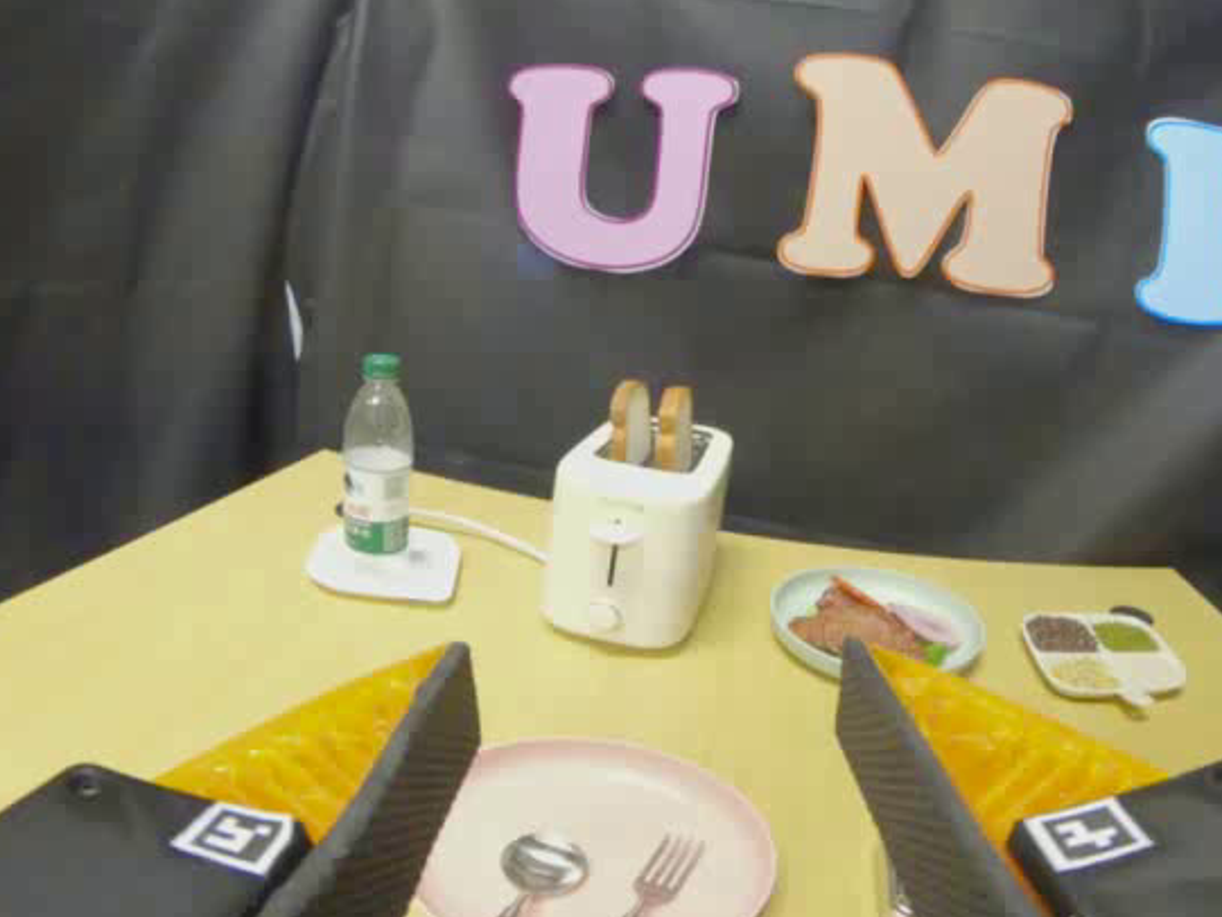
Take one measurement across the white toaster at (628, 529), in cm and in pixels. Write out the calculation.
Real size ≈ 12.8 cm
Edge pixels: (553, 516), (715, 544)
Apparent size = √((715 − 553)² + (544 − 516)²) = 164 px
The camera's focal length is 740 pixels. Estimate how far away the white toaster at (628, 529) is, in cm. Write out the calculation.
Depth = focal length × real size / apparent size = 740 × 12.8 / 164 = 57.8 cm
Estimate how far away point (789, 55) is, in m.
0.885
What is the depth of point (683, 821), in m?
0.360
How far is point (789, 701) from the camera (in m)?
0.517
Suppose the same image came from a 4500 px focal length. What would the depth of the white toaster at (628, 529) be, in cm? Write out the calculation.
Depth = focal length × real size / apparent size = 4500 × 12.8 / 164 = 351.2 cm
